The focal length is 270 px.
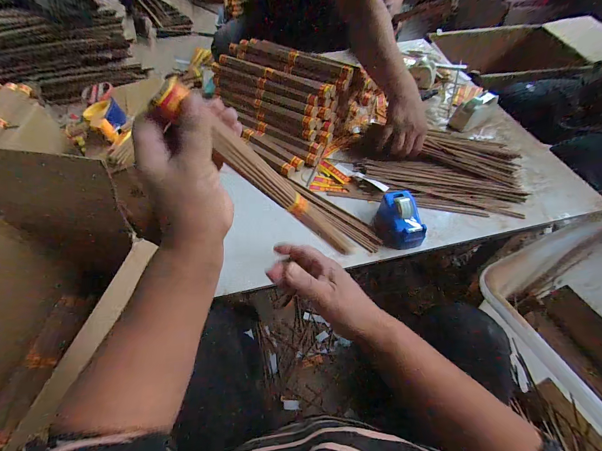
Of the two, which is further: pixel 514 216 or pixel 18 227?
pixel 18 227

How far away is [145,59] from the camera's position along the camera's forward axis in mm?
1615

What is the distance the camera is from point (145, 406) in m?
0.213

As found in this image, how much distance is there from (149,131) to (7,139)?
0.844 metres

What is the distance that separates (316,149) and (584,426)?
71.0 centimetres

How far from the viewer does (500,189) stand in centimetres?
54.9

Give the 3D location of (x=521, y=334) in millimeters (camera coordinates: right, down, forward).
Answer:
(437, 216, 532)

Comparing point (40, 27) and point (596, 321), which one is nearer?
point (596, 321)

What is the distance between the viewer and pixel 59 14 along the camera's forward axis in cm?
135.7

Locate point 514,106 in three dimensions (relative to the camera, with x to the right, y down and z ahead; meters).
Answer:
(0.647, -0.361, 0.813)

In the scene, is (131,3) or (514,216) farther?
(131,3)

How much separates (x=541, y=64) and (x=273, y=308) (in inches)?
51.37

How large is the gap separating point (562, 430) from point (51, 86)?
2317 mm

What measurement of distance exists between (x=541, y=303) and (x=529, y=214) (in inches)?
16.61

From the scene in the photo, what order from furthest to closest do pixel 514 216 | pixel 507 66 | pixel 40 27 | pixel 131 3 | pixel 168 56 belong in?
pixel 168 56, pixel 131 3, pixel 40 27, pixel 507 66, pixel 514 216

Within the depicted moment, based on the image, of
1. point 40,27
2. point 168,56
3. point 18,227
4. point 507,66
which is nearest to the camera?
point 18,227

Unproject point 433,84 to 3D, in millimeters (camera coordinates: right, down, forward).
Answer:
(386, -411, 781)

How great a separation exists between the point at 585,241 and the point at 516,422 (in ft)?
2.155

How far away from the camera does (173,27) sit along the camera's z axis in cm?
181.2

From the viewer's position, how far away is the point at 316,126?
0.618 m

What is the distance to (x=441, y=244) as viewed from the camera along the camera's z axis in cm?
48.8

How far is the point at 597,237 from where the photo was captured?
63.4cm

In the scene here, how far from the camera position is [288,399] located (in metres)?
0.733
